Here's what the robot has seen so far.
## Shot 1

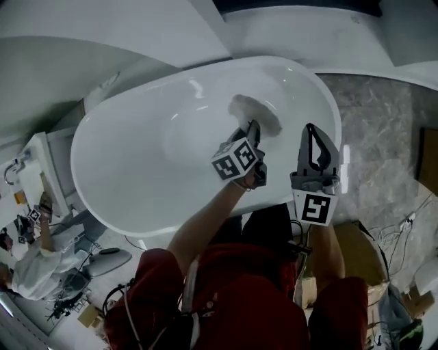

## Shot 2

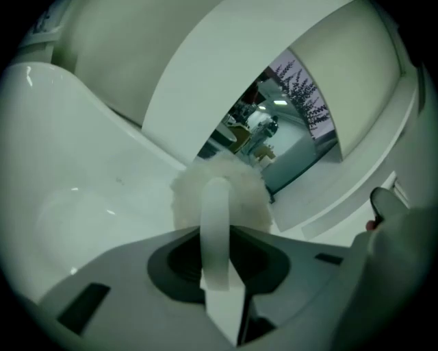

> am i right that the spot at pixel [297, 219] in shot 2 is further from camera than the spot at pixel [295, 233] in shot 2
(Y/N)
N.
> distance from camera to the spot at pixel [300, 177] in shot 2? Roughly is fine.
Looks like 75 centimeters.
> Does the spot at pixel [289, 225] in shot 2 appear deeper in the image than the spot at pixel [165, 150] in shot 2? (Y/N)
Y.
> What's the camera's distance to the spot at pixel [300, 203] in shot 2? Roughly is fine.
The camera is 65 centimeters from the spot at pixel [300, 203] in shot 2.
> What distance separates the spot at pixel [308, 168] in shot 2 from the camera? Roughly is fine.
Its depth is about 71 centimeters.
